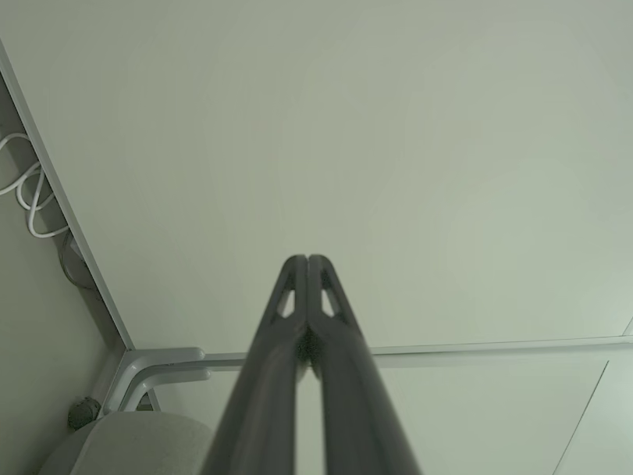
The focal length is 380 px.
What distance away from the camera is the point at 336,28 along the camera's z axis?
1.770 feet

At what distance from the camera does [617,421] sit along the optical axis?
1017 mm

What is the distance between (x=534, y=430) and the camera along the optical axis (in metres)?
1.079

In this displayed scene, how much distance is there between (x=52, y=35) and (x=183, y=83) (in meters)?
0.192

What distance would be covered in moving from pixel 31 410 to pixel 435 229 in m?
0.808

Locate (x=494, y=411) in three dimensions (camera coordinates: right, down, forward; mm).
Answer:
(485, 474, 1028)

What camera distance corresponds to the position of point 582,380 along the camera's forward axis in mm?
954

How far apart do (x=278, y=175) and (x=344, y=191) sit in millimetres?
120

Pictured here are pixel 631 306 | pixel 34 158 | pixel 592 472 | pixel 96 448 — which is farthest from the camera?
pixel 592 472

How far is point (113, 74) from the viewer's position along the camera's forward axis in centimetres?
56.7

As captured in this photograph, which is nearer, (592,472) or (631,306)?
(631,306)

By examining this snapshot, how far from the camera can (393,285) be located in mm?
800

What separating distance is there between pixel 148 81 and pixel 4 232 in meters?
0.359

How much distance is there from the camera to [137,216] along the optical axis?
0.700 metres

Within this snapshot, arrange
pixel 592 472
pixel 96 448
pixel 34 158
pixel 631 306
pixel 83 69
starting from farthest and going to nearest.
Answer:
pixel 592 472 > pixel 631 306 > pixel 34 158 > pixel 96 448 > pixel 83 69

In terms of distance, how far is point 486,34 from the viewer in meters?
0.545

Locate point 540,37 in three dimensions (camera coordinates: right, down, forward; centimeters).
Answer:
(32.6, -29.1, 54.7)

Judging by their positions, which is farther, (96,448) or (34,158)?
(34,158)

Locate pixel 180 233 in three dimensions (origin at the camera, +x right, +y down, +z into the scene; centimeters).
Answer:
(-25.7, -0.7, 72.3)

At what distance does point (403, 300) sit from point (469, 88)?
43.8 centimetres

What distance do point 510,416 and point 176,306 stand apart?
3.064ft

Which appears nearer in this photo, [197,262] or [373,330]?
[197,262]

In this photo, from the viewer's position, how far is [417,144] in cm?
63.4
